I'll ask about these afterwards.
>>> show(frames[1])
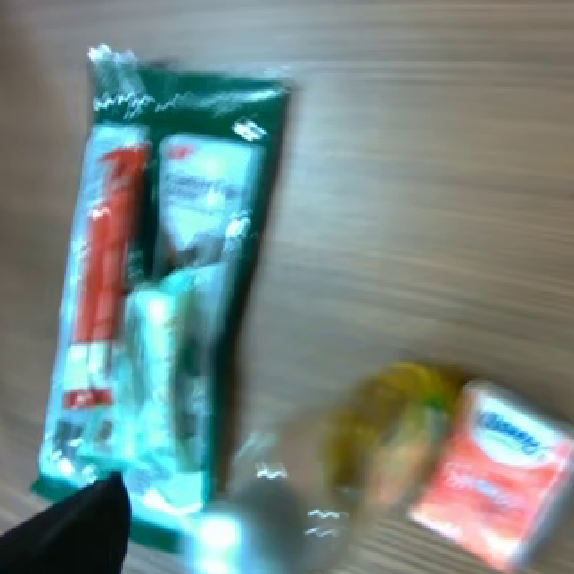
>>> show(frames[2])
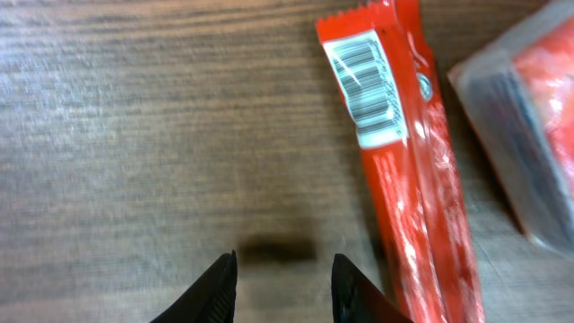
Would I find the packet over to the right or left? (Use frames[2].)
right
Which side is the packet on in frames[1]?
left
